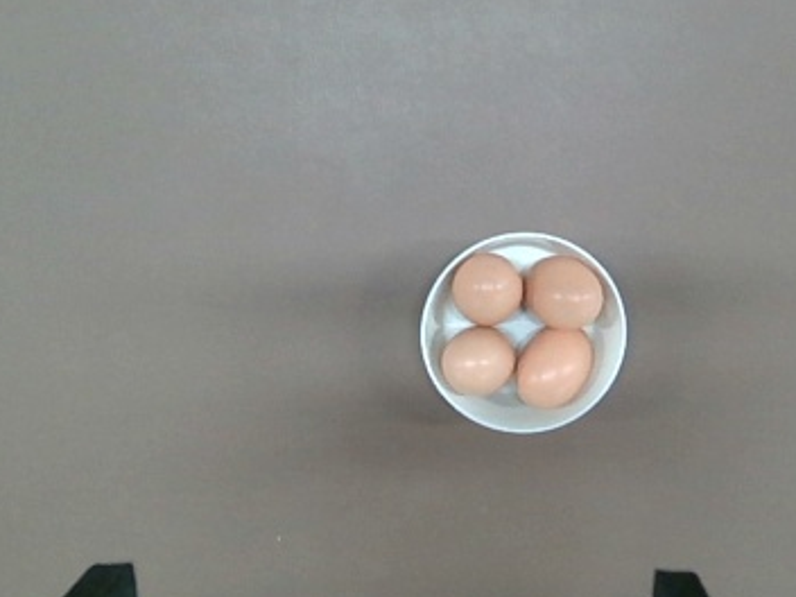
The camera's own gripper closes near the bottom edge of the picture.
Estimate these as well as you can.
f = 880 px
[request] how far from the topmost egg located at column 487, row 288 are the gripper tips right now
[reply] That's about 13.5 inches.
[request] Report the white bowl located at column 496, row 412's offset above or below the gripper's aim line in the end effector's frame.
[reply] It's 2.6 inches down in the gripper's frame.
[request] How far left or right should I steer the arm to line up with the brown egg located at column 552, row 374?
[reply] Maybe 2.7 inches right.
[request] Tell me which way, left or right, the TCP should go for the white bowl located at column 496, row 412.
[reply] Right, no doubt.
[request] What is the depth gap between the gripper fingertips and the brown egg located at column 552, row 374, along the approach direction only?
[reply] 13.4 inches forward.
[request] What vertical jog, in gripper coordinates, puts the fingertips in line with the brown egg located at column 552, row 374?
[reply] Move 1.6 inches down.
